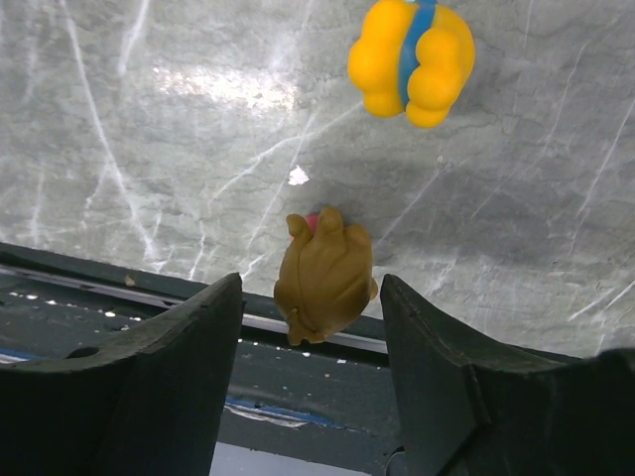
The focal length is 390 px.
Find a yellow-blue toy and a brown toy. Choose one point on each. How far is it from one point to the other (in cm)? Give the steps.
Yellow-blue toy: at (412, 59), depth ≈ 9.2 cm
Brown toy: at (323, 278), depth ≈ 14.1 cm
Offset across the image ≈ 6.1 cm
Depth offset = 14.1 − 9.2 = 4.9 cm
Straight-line distance = √(offset across the image² + depth offset²) = √(6.1² + 4.9²) = 7.8 cm
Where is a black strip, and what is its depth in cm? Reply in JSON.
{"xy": [298, 387], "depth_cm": 24.4}
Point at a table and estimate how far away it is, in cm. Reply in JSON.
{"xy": [149, 149], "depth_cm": 17.1}
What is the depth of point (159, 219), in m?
0.192
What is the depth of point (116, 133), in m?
0.170
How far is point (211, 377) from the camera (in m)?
0.110
